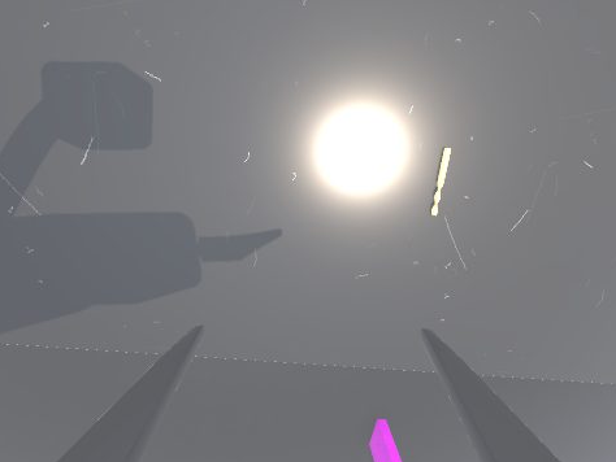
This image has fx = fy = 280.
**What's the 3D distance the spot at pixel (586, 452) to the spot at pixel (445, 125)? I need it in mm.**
A string stretched from the spot at pixel (586, 452) to the spot at pixel (445, 125) would measure 2768 mm.

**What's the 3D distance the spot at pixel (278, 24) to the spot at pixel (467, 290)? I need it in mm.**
A string stretched from the spot at pixel (278, 24) to the spot at pixel (467, 290) would measure 294 mm.

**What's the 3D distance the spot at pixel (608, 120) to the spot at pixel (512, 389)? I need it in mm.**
A string stretched from the spot at pixel (608, 120) to the spot at pixel (512, 389) would measure 1869 mm.

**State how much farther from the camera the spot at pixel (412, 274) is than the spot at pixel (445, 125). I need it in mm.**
Depth-wise, the spot at pixel (412, 274) exceeds the spot at pixel (445, 125) by 42 mm.

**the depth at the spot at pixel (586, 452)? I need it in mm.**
The estimated depth of the spot at pixel (586, 452) from the camera is 1801 mm.

